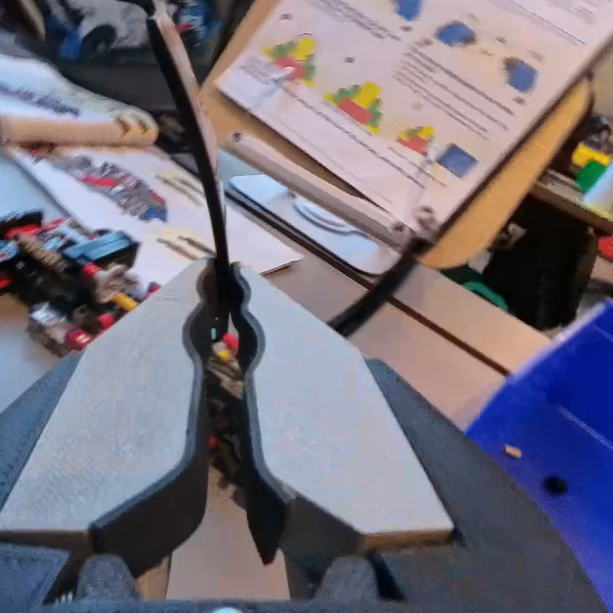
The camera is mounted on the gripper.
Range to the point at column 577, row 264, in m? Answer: 2.066
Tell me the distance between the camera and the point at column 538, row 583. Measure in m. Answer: 0.064
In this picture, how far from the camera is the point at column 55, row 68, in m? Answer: 0.670
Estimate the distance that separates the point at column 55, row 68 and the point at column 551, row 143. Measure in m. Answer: 0.664
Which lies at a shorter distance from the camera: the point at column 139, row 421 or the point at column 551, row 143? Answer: point at column 139, row 421
